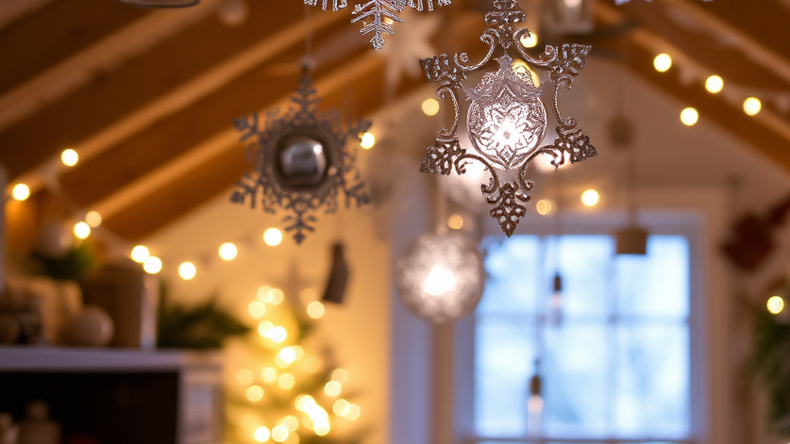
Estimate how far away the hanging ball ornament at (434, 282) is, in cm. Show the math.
Edge pixels: (440, 232), (440, 324)
Physical size ~ 24.3 cm
Apparent size = 324 - 232 = 92 px
Focal length ~ 1320 px
Depth = focal length * physical size / apparent size = 1320 * 24.3 / 92 = 348.7 cm
